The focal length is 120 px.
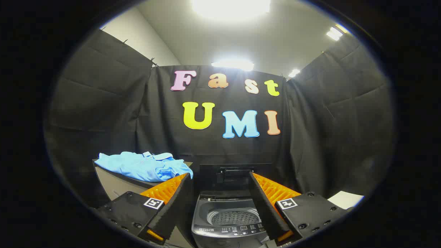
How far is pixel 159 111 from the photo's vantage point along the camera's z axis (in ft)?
3.37

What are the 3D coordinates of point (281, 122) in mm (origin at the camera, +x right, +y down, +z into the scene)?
(675, -24, 1176)

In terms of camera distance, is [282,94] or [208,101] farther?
[282,94]

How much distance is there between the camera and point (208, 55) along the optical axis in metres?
2.22

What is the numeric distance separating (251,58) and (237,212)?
9.731 feet

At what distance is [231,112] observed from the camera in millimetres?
1136

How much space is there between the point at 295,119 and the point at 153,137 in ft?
4.81

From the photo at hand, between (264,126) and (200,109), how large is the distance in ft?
2.23

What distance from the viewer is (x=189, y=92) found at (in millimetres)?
1176

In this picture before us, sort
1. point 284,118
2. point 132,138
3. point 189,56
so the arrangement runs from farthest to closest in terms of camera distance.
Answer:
point 189,56, point 284,118, point 132,138

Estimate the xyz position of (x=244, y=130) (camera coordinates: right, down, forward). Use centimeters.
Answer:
(22.5, 7.7, 109.1)

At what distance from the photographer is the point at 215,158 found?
3.335 feet

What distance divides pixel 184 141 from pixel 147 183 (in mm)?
814

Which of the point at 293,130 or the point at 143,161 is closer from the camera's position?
the point at 143,161

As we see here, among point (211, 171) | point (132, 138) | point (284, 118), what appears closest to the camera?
point (211, 171)

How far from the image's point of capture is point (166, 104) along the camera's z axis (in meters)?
1.07

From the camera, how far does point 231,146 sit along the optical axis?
1048 mm

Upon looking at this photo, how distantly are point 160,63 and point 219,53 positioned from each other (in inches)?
52.27

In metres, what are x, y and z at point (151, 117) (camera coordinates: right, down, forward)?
(-0.653, -0.076, 0.983)

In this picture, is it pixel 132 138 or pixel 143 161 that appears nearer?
pixel 143 161

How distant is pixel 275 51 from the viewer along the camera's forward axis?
73.05 inches

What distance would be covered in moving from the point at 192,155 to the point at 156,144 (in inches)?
14.49

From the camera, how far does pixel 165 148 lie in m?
0.99
